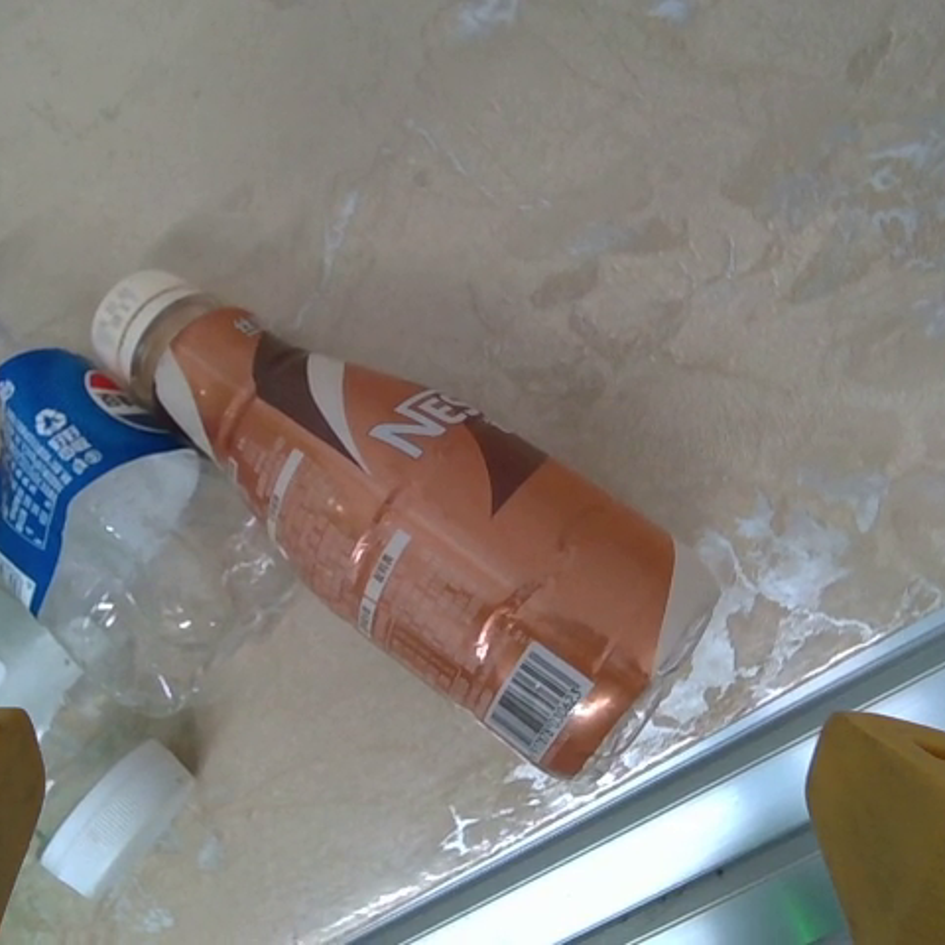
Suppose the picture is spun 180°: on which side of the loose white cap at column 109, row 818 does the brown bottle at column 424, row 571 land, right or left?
left
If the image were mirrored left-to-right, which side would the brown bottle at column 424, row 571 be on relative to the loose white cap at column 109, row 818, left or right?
left
